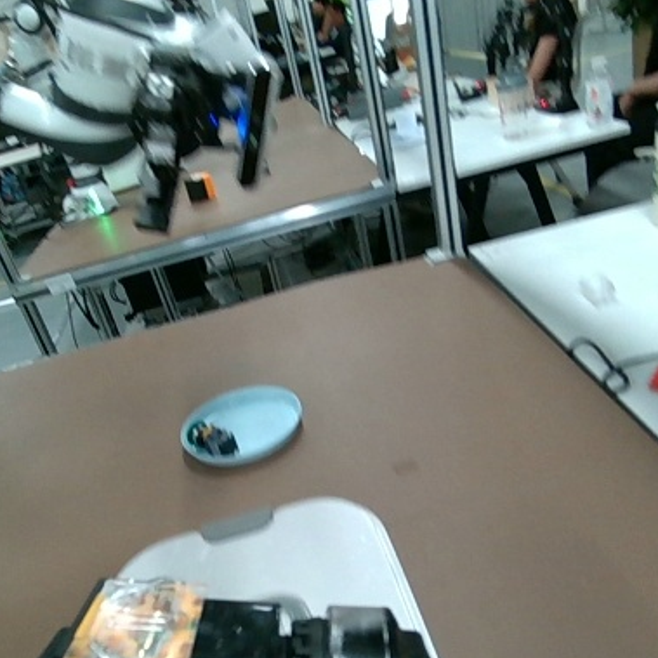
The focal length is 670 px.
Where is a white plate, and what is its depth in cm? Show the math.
Position in the image: (263, 414)
Endpoints: (189, 452), (298, 398)
Size in the image = sqrt((298 - 189)**2 + (452 - 398)**2) = 122 px
True size ~ 18.0 cm
Distance from the camera = focal length * true size / size in the image = 670 * 18.0 / 122 = 98.9 cm
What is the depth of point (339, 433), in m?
0.945
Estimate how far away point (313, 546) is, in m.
0.527
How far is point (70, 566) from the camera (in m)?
0.837
